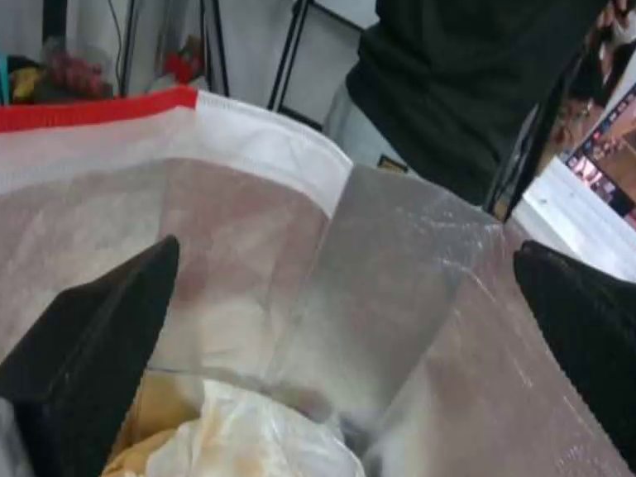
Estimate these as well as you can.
Which of these two is further from the camera: the spot at pixel (558, 40), the spot at pixel (628, 411)? Format: JSON
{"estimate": "spot at pixel (558, 40)"}
Range to the spot at pixel (557, 273)? (Unit: cm) Format: JSON
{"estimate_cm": 9.9}
which is nearer, the spot at pixel (126, 345) or the spot at pixel (370, 72)
Format: JSON
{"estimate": "spot at pixel (126, 345)"}
Could you work out the distance between the spot at pixel (585, 341) and the spot at pixel (126, 345)? (Unit: cm) Format: JSON
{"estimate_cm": 10.1}
